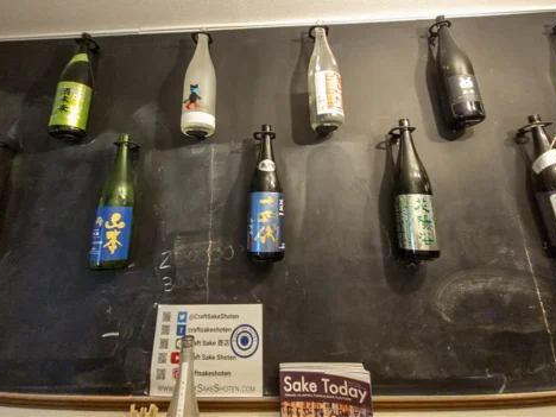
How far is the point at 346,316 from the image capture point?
2.67ft

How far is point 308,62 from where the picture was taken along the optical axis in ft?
3.52

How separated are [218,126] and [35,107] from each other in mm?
816

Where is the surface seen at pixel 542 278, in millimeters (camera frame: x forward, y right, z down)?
(815, 845, 224)

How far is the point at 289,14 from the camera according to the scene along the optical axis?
1.10m

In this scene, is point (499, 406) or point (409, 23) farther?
point (409, 23)

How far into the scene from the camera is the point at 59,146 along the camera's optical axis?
3.43 feet

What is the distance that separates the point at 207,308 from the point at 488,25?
5.19ft

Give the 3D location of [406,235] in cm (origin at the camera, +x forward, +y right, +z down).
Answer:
(77, 38, 8)

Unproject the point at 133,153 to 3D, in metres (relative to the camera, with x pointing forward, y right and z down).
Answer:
(1.01, -0.56, -0.21)

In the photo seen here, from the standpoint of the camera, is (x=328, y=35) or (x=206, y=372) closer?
(x=206, y=372)

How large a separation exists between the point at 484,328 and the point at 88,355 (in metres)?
1.24

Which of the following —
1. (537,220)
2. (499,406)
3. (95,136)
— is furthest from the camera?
(95,136)

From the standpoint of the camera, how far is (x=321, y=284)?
0.84 metres

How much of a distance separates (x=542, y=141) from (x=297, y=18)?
1.05m

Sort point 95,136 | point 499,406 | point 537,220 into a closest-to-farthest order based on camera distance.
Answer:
point 499,406 < point 537,220 < point 95,136

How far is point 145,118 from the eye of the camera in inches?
41.2

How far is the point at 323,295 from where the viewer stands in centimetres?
83

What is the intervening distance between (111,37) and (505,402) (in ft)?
6.49

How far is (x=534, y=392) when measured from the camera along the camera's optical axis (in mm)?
728

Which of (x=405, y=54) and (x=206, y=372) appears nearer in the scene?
(x=206, y=372)

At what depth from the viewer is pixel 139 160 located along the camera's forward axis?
3.26 ft

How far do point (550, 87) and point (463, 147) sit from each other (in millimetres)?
455
